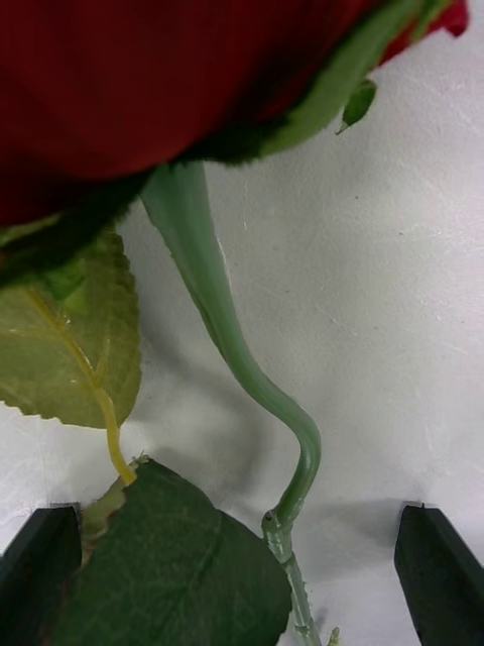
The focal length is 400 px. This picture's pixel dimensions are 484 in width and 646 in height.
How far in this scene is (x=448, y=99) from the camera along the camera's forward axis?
0.068m

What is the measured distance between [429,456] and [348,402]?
2.6cm

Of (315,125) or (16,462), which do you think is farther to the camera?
(16,462)

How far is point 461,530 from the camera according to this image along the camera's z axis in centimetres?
10.4

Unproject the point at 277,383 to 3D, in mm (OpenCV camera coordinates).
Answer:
(8, 13, 88)

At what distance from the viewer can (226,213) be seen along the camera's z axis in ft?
0.245

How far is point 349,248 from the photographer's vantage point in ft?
0.254

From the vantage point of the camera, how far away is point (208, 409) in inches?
3.52

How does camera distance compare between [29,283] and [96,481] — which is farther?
[96,481]

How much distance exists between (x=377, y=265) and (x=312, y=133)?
0.092 ft

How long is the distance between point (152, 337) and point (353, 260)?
4.4 centimetres

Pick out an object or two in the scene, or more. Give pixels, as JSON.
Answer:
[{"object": "red rose", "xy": [151, 91]}]

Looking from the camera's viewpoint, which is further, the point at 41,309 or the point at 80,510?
the point at 80,510

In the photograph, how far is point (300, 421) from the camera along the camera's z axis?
9.0cm

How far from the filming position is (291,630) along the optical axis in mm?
115

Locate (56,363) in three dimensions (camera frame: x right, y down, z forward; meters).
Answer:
(-0.035, 0.008, 0.076)

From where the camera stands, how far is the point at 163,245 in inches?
3.00

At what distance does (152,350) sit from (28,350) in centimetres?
2.4
